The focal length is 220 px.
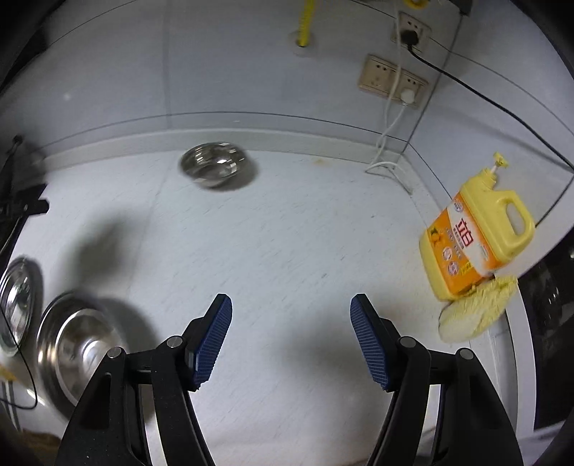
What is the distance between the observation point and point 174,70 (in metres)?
0.313

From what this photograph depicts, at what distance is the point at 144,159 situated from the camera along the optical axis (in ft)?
1.390

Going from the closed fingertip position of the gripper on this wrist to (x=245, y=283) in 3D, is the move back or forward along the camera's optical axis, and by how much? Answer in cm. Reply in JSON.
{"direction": "forward", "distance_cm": 16.8}

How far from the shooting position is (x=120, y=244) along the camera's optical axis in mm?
290

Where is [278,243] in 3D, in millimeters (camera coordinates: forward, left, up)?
(346, 14, -3)

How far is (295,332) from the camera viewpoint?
268 millimetres

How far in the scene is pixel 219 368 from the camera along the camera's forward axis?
0.223 meters

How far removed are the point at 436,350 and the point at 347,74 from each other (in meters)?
0.568

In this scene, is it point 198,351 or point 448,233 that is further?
point 448,233

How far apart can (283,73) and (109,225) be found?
45.6 centimetres

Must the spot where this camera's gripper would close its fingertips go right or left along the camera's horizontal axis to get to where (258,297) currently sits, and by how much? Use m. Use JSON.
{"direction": "left", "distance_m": 0.041}

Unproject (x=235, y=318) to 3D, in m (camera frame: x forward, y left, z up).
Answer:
(0.265, 0.067, -0.098)

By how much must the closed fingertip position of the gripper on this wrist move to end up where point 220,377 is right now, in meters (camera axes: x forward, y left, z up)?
(0.087, 0.081, -0.125)

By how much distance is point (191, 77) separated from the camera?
0.338 metres

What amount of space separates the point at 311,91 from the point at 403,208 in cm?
34.3

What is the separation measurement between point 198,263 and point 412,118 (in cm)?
59.9

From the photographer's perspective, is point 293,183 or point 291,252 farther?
point 293,183

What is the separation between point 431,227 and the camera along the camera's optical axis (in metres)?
0.373

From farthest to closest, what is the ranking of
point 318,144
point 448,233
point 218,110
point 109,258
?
point 318,144 → point 218,110 → point 448,233 → point 109,258

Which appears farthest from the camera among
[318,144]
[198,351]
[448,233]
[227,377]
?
[318,144]

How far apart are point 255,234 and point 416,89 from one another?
0.517 meters

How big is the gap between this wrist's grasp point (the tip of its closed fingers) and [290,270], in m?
0.192

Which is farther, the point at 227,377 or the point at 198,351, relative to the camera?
the point at 227,377

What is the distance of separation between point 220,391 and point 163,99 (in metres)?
0.559

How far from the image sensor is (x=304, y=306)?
0.957 feet

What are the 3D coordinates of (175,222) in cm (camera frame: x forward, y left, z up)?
(33.5, 18.8, 3.1)

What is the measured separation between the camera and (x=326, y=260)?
0.344 m
